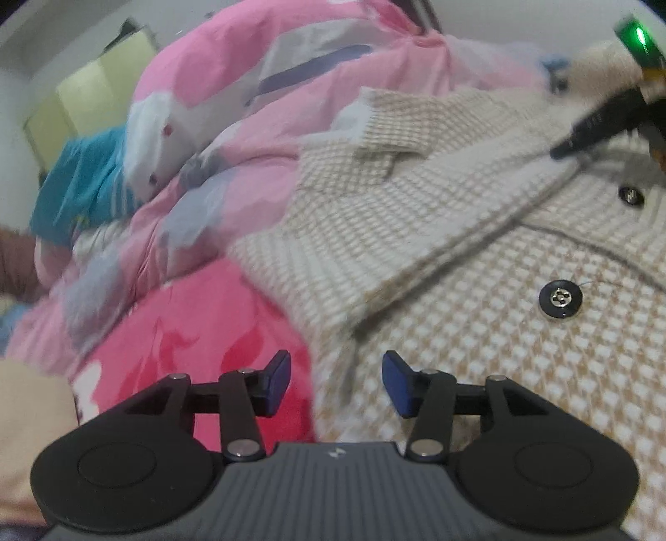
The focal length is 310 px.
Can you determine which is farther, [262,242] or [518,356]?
[262,242]

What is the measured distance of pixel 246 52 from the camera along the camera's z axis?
43.9 cm

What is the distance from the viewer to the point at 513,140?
1.008 feet

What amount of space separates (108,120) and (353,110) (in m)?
1.921

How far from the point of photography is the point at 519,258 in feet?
0.597

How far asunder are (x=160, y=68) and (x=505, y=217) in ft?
2.141

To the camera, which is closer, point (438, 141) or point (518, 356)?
point (518, 356)

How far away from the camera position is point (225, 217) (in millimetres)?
404

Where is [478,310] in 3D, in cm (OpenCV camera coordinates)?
(8.5, 1.4, 17.1)

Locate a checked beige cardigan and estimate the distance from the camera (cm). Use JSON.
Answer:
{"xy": [479, 258], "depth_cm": 20.0}

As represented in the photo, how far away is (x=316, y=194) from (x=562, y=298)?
0.948ft

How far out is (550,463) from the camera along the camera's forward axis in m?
0.047

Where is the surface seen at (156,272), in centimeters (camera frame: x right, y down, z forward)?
(-30.0, -2.2, 46.1)

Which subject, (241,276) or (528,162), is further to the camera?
(241,276)

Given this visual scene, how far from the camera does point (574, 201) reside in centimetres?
19.2

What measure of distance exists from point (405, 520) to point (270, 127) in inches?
20.19

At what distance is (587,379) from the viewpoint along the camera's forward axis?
10.4 centimetres

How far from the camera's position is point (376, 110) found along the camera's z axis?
0.383 m
